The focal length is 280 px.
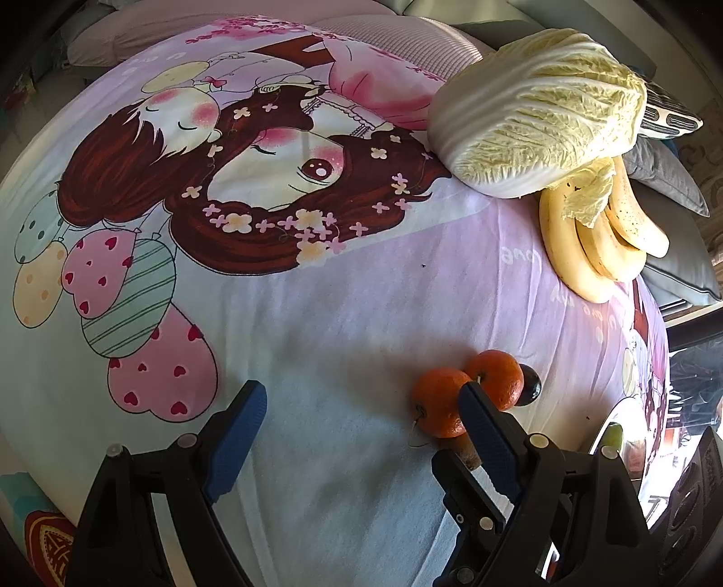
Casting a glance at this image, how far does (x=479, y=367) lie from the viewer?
5.57 inches

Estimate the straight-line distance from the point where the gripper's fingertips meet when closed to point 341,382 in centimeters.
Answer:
1.1

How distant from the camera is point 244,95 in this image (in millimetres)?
157

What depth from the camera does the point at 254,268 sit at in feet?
0.452

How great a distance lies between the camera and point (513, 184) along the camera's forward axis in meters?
0.163

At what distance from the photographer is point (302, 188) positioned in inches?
6.23

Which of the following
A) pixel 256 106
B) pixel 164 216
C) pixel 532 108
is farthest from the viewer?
pixel 256 106

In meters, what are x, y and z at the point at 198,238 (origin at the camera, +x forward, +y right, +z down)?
(0.133, -0.092, -0.041)

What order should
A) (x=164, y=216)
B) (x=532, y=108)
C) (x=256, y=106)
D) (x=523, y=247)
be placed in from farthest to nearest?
(x=523, y=247), (x=256, y=106), (x=164, y=216), (x=532, y=108)

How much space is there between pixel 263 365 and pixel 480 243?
0.537 feet

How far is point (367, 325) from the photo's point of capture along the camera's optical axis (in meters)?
0.147

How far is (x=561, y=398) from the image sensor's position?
0.173 metres

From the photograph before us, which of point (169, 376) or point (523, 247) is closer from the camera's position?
point (169, 376)

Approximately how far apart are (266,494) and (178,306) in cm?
10.5

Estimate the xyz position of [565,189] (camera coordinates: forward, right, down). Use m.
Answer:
(0.166, 0.170, -0.100)

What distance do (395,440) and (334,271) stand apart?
97 mm

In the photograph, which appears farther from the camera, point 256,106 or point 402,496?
point 256,106

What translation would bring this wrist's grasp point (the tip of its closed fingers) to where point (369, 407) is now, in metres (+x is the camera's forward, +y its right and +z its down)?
(0.005, 0.005, 0.015)

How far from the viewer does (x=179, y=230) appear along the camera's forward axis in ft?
0.430

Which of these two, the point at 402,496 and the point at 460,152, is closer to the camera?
the point at 402,496

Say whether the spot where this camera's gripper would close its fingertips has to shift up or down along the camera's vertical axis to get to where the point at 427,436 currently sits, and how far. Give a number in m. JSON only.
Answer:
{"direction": "down", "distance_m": 0.035}

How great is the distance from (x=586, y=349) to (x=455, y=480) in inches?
7.61

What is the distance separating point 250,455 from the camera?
11.4 cm

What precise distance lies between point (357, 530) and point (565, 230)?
0.263 metres

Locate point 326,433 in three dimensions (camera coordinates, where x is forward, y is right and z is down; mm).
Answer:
(127, -17, 60)

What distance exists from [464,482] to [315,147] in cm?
21.9

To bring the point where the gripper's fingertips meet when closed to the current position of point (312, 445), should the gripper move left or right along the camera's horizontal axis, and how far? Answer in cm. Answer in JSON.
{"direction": "left", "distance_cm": 2.3}
